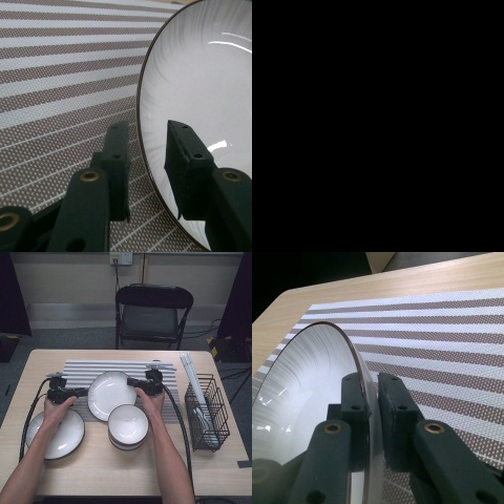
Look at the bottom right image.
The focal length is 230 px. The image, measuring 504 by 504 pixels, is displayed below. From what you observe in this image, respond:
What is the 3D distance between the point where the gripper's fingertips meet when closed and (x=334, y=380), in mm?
52

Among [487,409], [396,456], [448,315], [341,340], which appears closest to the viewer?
[396,456]

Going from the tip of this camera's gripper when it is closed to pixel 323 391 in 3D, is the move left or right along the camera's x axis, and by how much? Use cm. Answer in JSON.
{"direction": "left", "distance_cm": 3.4}

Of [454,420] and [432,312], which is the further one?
[432,312]

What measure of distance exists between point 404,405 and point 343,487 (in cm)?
3.9

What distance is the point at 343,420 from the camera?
0.076 m

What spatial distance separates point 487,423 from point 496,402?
0.017m

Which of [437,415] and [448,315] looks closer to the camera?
[437,415]

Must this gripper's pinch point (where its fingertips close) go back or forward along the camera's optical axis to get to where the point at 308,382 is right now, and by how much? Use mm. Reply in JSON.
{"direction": "forward", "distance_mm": 56}

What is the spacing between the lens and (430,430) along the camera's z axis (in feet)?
0.231

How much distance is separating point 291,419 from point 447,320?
17.0cm

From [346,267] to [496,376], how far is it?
4.346 ft

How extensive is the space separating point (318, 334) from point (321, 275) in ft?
4.749

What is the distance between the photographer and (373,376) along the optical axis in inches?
8.70

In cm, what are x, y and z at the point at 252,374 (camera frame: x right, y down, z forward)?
(-18.8, -0.6, 32.1)

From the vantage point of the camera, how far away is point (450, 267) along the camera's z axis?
11.21 inches

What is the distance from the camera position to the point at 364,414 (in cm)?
7.7

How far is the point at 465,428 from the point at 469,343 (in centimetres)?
7.8

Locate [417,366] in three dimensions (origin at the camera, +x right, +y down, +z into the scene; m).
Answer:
(0.034, -0.011, 0.209)

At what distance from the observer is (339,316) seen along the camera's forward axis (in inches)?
12.54

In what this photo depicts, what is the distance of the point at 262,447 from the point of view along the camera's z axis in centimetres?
16.4

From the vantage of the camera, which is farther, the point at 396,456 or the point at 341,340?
the point at 341,340

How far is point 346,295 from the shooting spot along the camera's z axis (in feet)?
1.152

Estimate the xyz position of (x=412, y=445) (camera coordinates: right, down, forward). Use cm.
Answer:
(1.1, 2.2, 7.6)

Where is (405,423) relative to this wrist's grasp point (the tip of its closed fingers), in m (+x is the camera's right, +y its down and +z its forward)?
(0.015, 0.009, -0.035)

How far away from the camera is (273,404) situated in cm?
17.4

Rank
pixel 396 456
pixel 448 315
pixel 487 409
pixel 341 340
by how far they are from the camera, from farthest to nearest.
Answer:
pixel 448 315 > pixel 487 409 > pixel 341 340 > pixel 396 456
